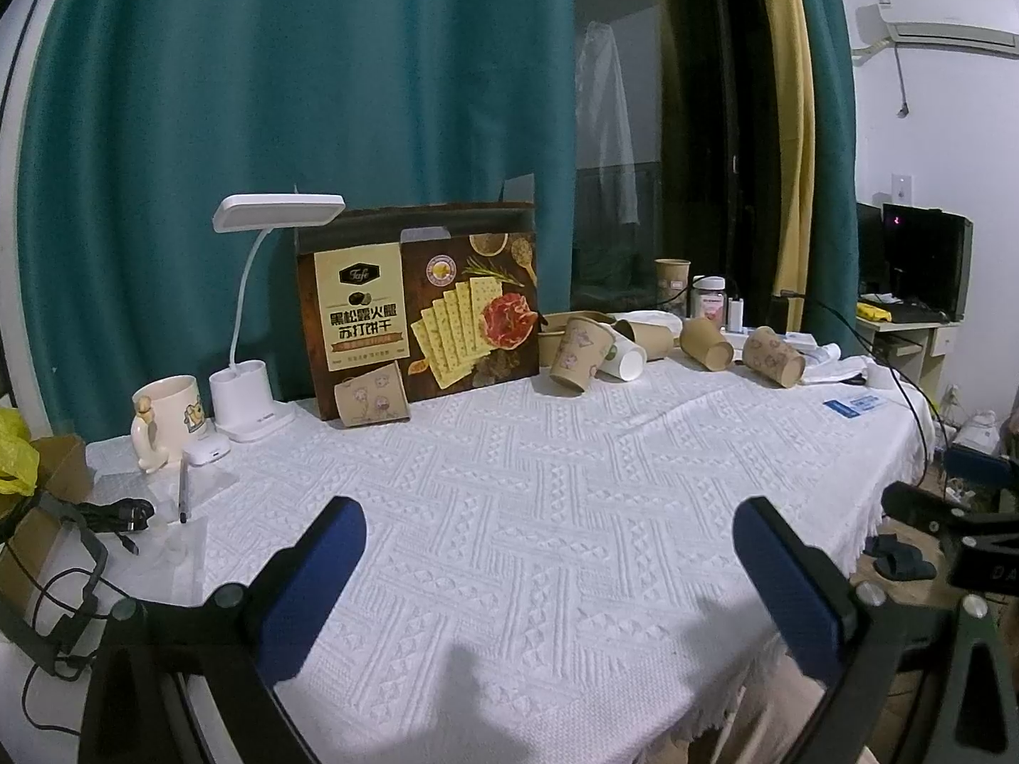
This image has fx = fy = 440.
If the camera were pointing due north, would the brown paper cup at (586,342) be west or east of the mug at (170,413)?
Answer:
east
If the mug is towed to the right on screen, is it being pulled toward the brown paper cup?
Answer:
yes
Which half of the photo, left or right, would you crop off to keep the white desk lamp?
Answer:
right
